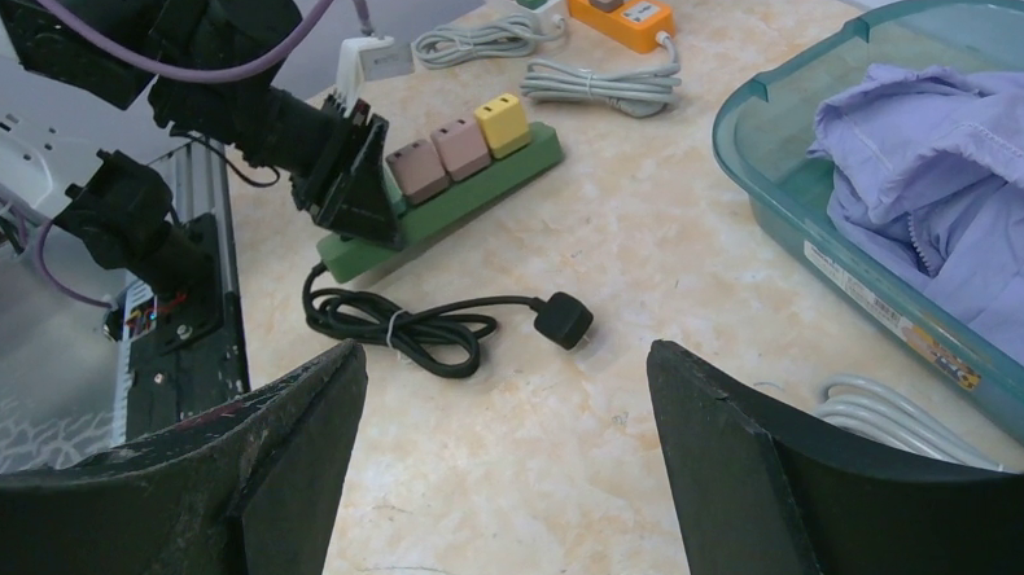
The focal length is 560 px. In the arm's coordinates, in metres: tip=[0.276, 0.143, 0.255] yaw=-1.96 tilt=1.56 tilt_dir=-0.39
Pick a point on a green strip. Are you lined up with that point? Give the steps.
Green strip: at (351, 257)
Going straight down, the gripper lands at: (622, 563)
Gap right in the image ≈ -0.202 m
Gap up in the image ≈ 0.247 m
Image right, in the arm's axes = (cos(yaw), sin(yaw)) = (cos(-1.96), sin(-1.96)) = (-0.379, -0.925)
Image up, in the arm's axes = (-sin(yaw), cos(yaw)) = (0.925, -0.379)
Move = gap right * image right + gap up * image up = -0.202 * (-0.379, -0.925) + 0.247 * (0.925, -0.379) = (0.305, 0.093) m
Target = tip + move = (0.276, 0.143) + (0.305, 0.093) = (0.581, 0.236) m
Distance to move = sqrt(0.305^2 + 0.093^2) = 0.319 m
Lined up (within 0.02 m)? 0.319 >= 0.02, so no
